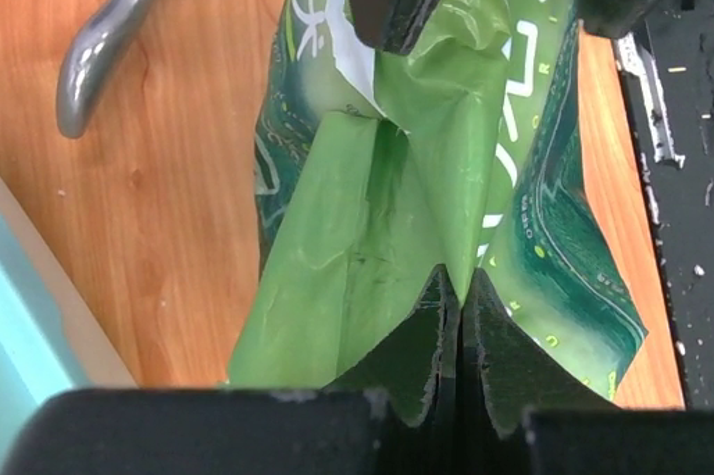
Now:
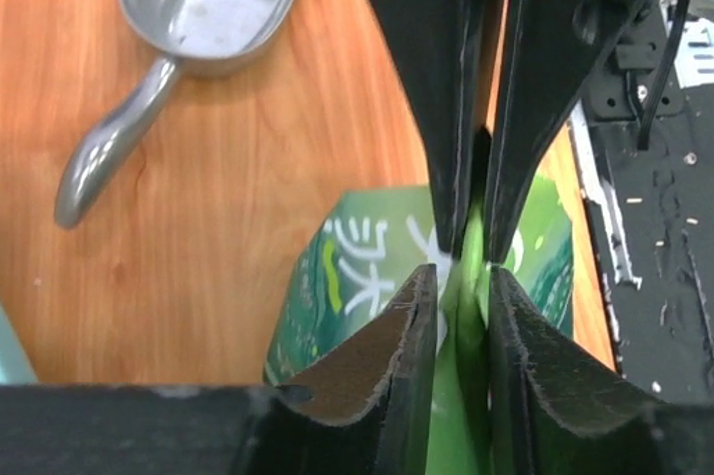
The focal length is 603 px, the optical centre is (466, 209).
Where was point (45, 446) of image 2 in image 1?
on the gripper
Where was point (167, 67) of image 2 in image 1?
out of view
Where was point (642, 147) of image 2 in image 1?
[687, 7]
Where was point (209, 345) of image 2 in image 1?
[232, 245]
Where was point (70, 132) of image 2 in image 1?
[69, 37]
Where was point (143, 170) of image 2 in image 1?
[147, 71]
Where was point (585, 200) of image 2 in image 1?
[621, 73]
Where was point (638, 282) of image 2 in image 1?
[680, 160]
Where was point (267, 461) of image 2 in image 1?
on the gripper
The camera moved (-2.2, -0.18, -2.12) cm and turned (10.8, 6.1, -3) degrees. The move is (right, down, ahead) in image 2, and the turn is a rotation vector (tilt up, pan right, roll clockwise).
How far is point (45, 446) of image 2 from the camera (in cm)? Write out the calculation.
In image 1: it moves with the camera, so can't triangulate
Depth ~ 3.1 cm
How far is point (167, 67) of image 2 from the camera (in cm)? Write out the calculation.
In image 1: out of view, so can't triangulate
Depth ~ 30.0 cm
